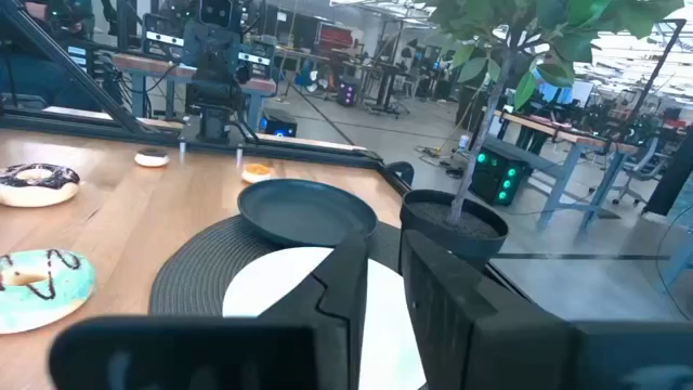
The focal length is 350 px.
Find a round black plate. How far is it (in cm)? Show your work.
Position in the image: (301, 211)
Endpoints: (239, 211), (374, 214)
Span in the image = sqrt((374 - 239)^2 + (214 - 211)^2) = 135 px
Real span: about 19.3 cm
Distance = focal length * real span / span in the image = 350 * 19.3 / 135 = 50.0 cm
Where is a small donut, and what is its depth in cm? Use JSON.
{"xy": [47, 276], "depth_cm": 28.4}
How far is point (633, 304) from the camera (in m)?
2.26
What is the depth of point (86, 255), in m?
0.35
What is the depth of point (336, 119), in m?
4.00
